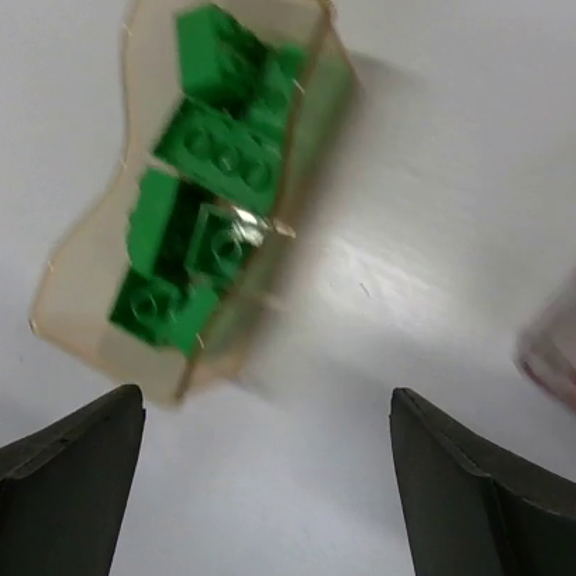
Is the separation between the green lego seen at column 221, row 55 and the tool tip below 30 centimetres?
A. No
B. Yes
B

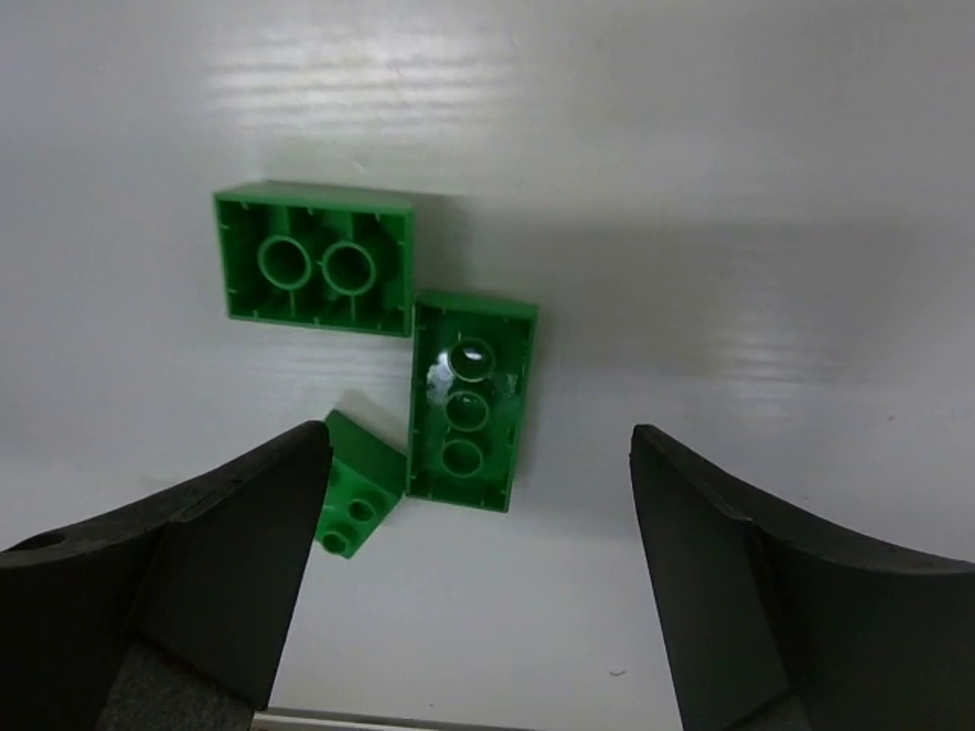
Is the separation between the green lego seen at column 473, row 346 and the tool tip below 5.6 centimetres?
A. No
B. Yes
B

